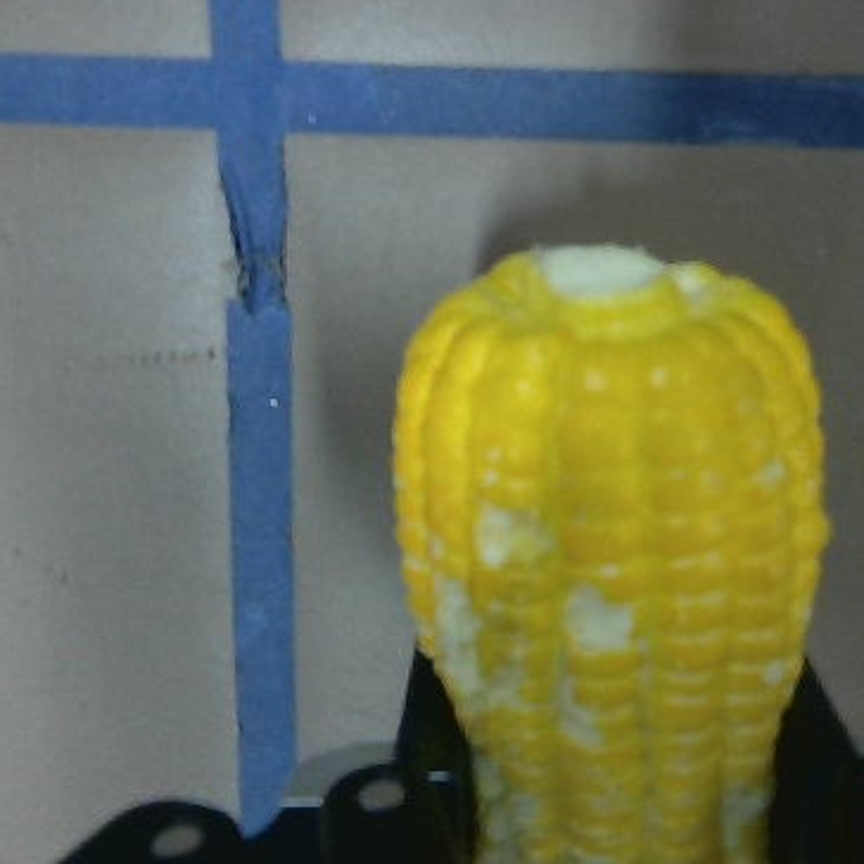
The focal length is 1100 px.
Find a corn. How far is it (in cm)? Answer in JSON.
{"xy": [613, 525], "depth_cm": 10.8}
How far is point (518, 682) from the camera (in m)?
0.11
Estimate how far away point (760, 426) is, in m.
0.11
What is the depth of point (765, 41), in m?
0.15
